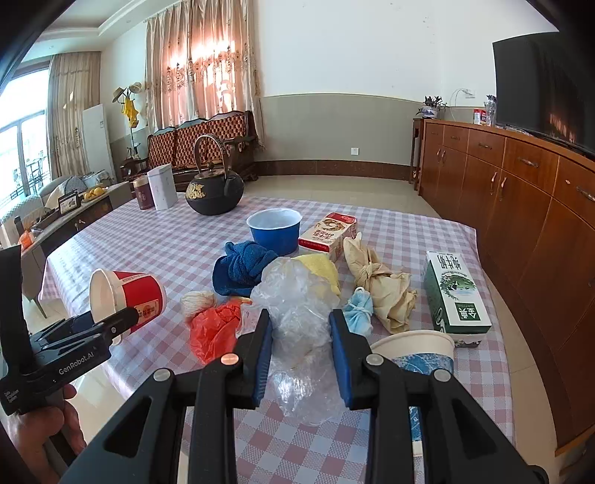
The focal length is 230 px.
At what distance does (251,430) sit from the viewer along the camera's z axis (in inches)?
5.50

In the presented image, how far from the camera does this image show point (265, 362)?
0.088 meters

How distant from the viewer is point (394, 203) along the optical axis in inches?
70.67

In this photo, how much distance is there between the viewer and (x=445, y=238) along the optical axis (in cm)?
37.0

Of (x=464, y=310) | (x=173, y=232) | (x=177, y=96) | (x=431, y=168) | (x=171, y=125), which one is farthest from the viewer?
(x=171, y=125)

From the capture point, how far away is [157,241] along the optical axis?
16.54 inches

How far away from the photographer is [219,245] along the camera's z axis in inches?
15.40

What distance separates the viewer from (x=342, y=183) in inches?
89.55

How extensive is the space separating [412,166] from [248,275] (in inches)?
100.39

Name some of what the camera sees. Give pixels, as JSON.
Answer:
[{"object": "clear plastic bag", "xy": [298, 298]}]

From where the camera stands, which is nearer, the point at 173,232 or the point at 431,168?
the point at 173,232

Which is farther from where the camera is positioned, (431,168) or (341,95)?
(341,95)

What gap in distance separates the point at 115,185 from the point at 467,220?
2.686 meters

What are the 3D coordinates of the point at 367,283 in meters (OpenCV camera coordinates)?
(0.077, 0.030, 0.248)

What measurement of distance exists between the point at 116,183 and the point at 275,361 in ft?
13.270

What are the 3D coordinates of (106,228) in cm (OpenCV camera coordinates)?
(-60.9, -8.8, 52.5)

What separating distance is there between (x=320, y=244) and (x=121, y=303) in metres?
0.248

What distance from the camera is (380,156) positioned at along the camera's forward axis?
2.326m
